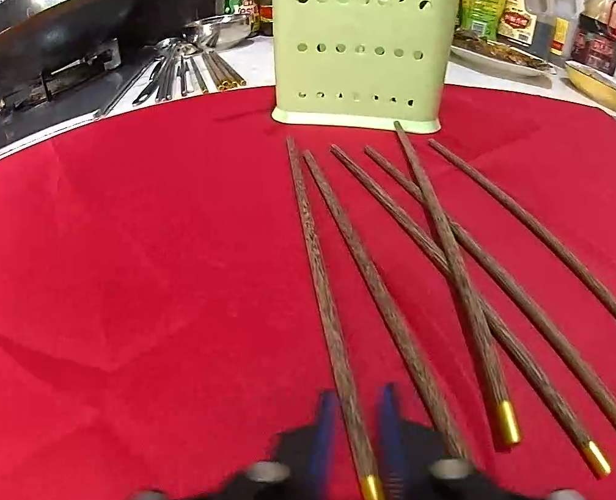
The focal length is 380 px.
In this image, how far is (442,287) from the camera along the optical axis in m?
0.168

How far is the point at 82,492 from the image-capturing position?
0.101 meters

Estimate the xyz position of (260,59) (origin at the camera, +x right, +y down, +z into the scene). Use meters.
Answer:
(-0.076, -0.285, 0.509)

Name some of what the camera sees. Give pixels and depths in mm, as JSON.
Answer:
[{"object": "green perforated utensil holder", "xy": [359, 47], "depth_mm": 257}, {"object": "red cloth", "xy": [79, 265], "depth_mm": 189}]

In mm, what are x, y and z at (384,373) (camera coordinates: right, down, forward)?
(29, 47, 137)

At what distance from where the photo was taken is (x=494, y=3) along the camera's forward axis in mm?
627

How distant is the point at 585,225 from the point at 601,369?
0.392 feet

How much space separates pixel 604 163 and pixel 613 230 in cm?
13.1

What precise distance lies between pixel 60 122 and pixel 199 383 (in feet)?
1.363

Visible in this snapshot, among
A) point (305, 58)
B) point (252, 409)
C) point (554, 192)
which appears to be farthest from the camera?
point (305, 58)

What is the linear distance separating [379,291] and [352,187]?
88 millimetres

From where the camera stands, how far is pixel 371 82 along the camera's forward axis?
0.272 metres

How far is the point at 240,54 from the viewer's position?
549 millimetres

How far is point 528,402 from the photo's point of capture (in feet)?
0.399

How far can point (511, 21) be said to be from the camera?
2.137ft

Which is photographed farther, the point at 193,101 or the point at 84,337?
the point at 193,101

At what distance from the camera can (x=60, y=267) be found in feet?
0.622

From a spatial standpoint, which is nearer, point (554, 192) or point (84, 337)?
point (84, 337)
